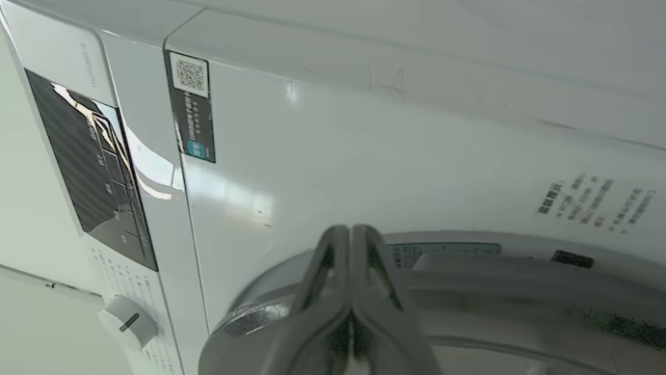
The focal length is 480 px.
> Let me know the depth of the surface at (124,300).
About 441 mm.
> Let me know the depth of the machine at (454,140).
About 228 mm.
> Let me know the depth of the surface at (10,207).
About 1432 mm.
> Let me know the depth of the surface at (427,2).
About 320 mm.
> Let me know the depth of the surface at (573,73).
About 257 mm.
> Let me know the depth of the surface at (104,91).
About 278 mm.
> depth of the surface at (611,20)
About 332 mm.
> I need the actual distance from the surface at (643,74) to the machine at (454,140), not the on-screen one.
About 130 mm.
